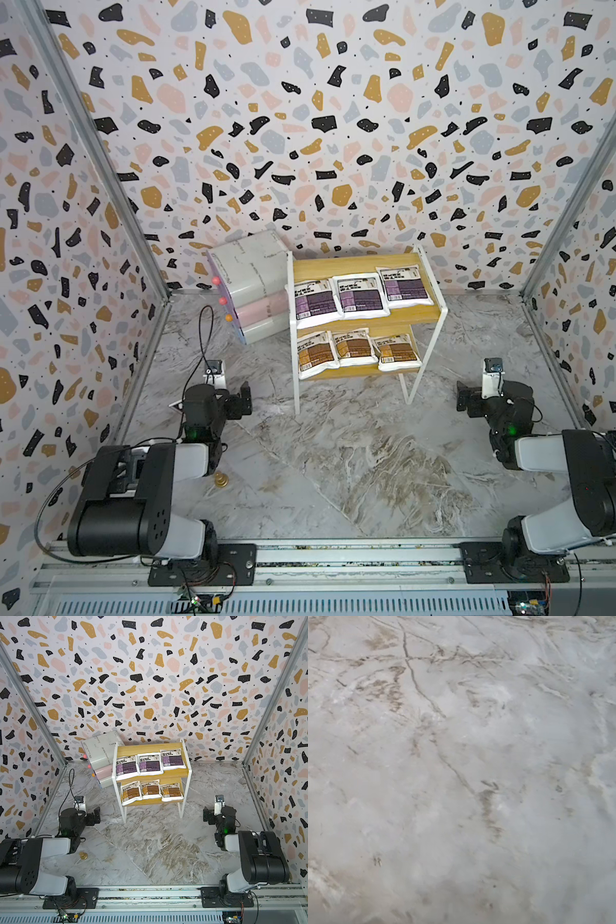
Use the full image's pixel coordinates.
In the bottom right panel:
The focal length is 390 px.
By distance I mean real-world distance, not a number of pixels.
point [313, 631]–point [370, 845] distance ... 17 cm
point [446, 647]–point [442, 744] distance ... 9 cm
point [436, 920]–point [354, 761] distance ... 9 cm
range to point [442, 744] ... 24 cm
